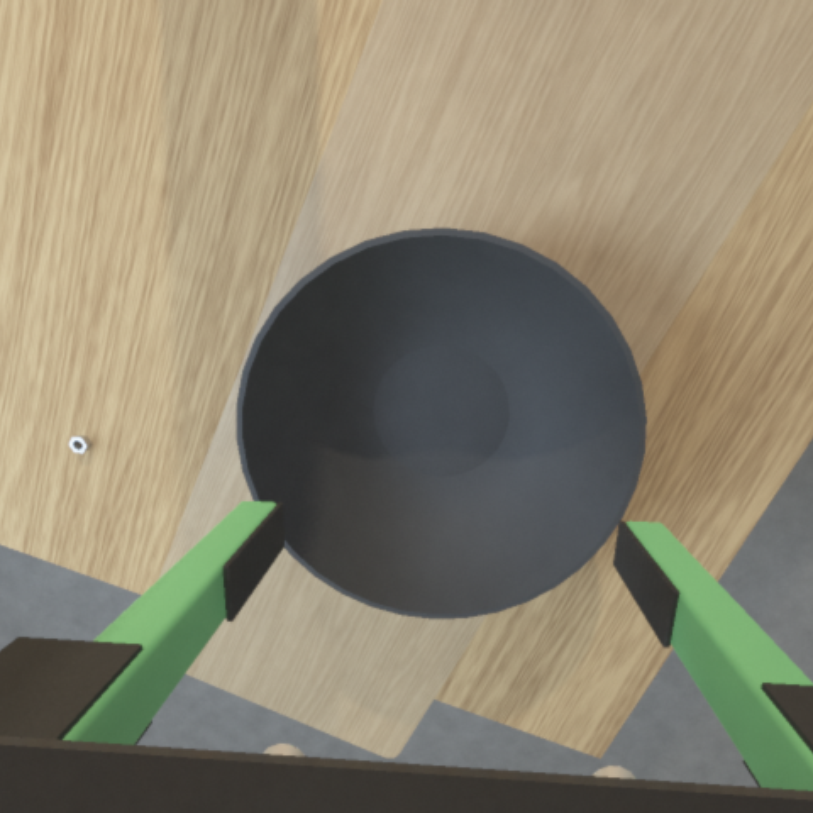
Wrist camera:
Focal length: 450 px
Operator: Robot: what's my move to the spot at pixel (149, 85) in my own frame, on all axes? Give it in millimeters.
Robot: Relative to the jaws and in their own frame, the spot at pixel (149, 85) is 157 mm left, 177 mm up and 137 mm forward.
Operator: How far left/right, up/down and in/out from the fingertips is the spot at pixel (254, 595)? Give it in millimeters.
Robot: Using the gripper's own axes, the move from the fingertips to the spot at pixel (254, 595) is 134 mm left, 129 mm down and 144 mm forward.
Operator: Measured only along the gripper's pointing direction, how far away from the fingertips is the nut? Give it in millimeters.
Robot: Depth-wise, along the approach, the nut lies in front of the fingers by 140 mm.
Operator: Please say distance from gripper finger tip until the bowl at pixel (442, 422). Give it in millimeters.
Robot: The distance from the fingertips to the bowl is 137 mm.
